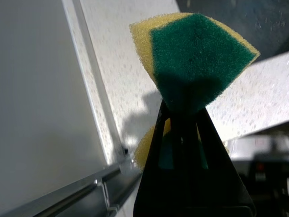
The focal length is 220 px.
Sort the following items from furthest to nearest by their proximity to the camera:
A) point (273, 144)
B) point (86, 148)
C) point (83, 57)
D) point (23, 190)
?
point (273, 144) → point (83, 57) → point (86, 148) → point (23, 190)

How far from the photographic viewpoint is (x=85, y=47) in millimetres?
331

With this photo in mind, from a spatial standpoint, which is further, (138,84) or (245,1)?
(245,1)

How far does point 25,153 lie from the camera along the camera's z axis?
15.9 cm

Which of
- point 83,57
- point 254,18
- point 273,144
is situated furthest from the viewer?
point 273,144

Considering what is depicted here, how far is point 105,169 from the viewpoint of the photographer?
283 mm

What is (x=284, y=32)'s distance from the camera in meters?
0.537

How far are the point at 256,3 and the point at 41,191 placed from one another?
25.45 inches

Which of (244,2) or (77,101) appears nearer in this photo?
(77,101)

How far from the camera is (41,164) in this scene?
0.170 metres

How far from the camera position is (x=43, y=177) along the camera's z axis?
6.52 inches

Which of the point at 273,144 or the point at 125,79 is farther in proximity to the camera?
the point at 273,144

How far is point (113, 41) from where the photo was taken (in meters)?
0.372

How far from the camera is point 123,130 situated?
0.349 m

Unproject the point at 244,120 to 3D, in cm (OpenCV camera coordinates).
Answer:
(15.2, 1.8, 32.2)

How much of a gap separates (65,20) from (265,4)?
0.514m

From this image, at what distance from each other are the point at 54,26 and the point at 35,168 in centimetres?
19.6

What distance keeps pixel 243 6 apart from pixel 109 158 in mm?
531

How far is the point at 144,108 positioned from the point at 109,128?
2.61 inches

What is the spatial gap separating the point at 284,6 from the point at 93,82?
54.8 centimetres

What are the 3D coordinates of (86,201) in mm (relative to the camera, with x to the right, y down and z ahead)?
(-82, 131, 315)

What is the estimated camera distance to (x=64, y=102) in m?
0.241

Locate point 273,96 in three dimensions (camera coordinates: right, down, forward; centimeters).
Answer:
(19.8, -1.8, 32.0)
